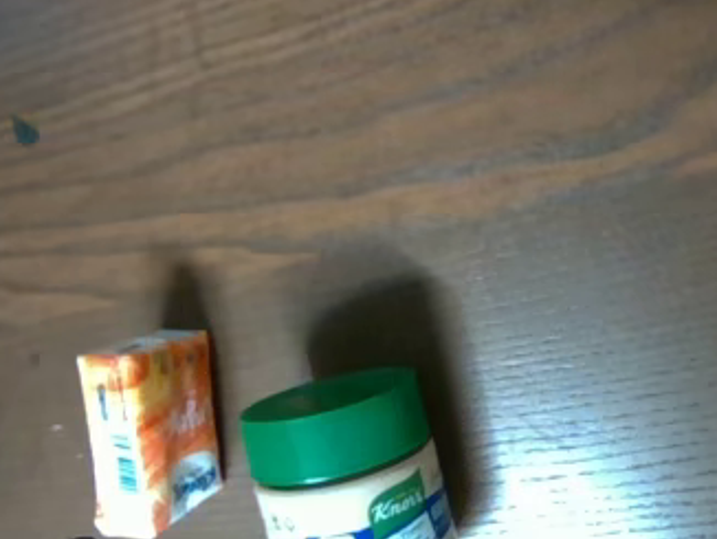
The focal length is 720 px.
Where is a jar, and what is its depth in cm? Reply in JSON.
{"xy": [337, 436], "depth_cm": 23.1}
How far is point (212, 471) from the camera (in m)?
0.312
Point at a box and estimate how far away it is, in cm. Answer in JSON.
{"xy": [146, 381], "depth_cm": 27.5}
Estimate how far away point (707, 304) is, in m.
0.249
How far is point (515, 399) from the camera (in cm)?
27.5
